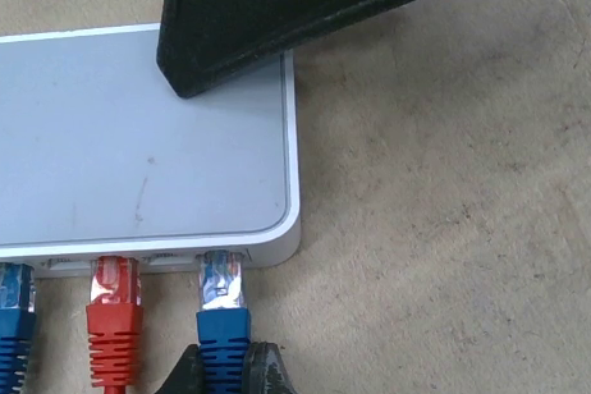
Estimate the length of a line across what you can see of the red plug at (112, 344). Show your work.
Real size ≈ 1.2 cm
Edge pixels: (90, 344), (138, 344)
Apparent size = 138 − 90 = 48 px
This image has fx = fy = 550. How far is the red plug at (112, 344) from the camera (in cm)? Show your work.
Distance from the camera = focal length × real size / apparent size = 550 × 1.2 / 48 = 13.8 cm
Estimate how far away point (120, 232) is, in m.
0.140
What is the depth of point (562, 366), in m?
0.146
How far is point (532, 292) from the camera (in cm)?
15.2
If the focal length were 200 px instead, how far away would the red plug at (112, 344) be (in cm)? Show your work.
Distance from the camera = focal length × real size / apparent size = 200 × 1.2 / 48 = 5.0 cm
